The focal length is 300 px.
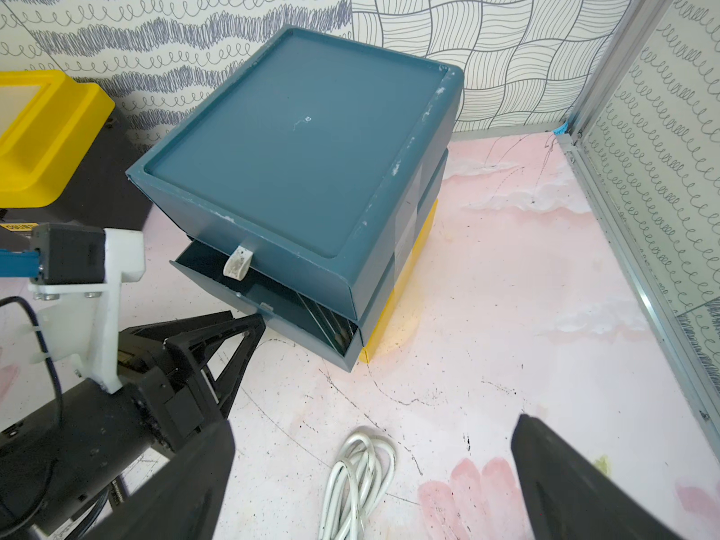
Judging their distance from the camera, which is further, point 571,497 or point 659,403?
point 659,403

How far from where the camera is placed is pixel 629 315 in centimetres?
36.9

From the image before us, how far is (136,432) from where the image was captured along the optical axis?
190 mm

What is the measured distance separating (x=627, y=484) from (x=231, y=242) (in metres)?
0.431

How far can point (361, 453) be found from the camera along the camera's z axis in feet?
1.049

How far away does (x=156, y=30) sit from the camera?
40.1 cm

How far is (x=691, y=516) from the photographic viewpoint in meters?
0.283

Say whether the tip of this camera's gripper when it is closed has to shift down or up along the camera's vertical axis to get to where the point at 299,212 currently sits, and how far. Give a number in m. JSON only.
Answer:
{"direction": "up", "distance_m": 0.084}

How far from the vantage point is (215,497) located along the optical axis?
0.292ft

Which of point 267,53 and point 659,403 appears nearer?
point 267,53

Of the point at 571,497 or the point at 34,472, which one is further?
the point at 34,472

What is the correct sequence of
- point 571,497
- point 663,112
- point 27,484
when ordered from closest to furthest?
point 571,497 → point 27,484 → point 663,112

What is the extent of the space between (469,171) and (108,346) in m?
0.493

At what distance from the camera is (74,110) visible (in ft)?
1.235

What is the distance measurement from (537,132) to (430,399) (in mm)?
464

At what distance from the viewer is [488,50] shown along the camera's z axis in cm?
44.0

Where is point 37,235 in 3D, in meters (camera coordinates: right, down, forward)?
(-0.172, -0.017, 0.167)

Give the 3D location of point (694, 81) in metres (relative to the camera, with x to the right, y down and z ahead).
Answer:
(0.413, -0.216, 0.353)

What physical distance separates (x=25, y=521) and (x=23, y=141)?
35.1 cm

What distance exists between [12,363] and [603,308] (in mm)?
764

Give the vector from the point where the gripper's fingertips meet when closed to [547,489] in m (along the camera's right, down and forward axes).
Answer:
(0.046, 0.005, -0.017)

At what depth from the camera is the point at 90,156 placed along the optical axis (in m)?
0.388

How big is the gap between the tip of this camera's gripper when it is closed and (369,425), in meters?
0.270

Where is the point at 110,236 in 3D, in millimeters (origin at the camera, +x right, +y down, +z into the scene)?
(-147, -18, 182)

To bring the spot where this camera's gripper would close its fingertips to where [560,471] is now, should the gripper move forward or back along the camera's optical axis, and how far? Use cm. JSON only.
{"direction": "back", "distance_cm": 2.3}

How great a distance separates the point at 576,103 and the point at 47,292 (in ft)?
2.345

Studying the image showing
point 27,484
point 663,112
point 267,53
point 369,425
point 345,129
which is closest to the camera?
point 27,484
